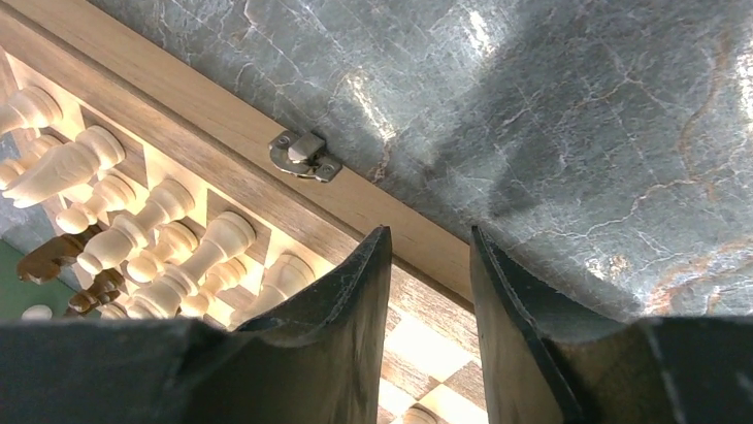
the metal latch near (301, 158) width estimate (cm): 2.5
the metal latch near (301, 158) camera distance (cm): 15.5
